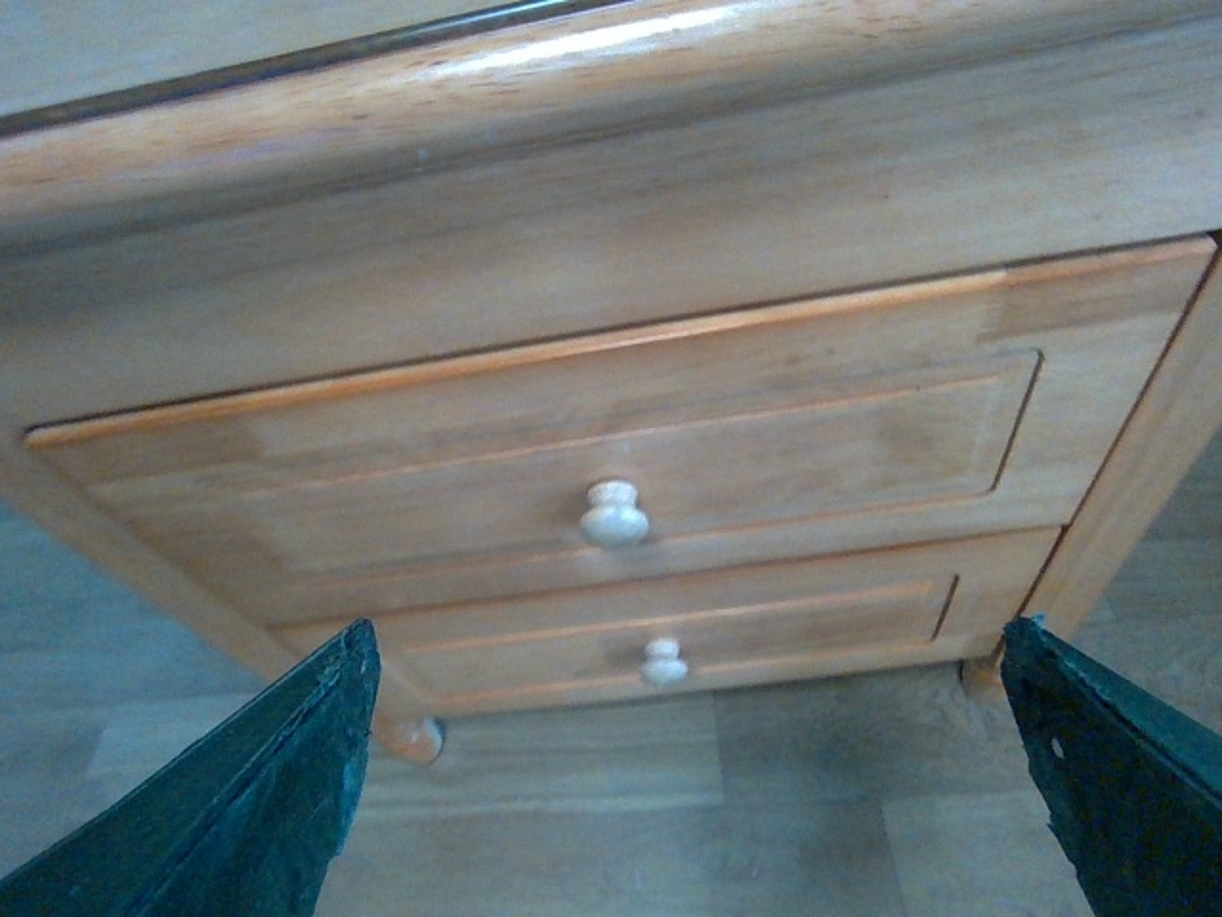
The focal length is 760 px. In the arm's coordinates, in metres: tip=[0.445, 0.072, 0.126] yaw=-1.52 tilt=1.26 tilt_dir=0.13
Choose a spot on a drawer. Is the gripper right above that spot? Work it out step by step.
Drawer: pixel (575, 449)
Going straight down, the gripper lands: below the image
Offset right in the image: about -0.044 m
Offset up in the image: about 0.128 m
Image right, in the arm's axes = (cos(yaw), sin(yaw)) = (cos(-1.52), sin(-1.52)) = (0.051, -0.999)
Image up, in the arm's axes = (-sin(yaw), cos(yaw)) = (0.999, 0.051)
Move = offset right * image right + offset up * image up = -0.044 * (0.051, -0.999) + 0.128 * (0.999, 0.051) = (0.126, 0.050) m
New position = tip + move = (0.445, 0.072) + (0.126, 0.050) = (0.571, 0.122) m
Length of the move = sqrt(0.126^2 + 0.050^2) = 0.136 m
Lined up (within 0.02 m)? 0.136 >= 0.02, so no
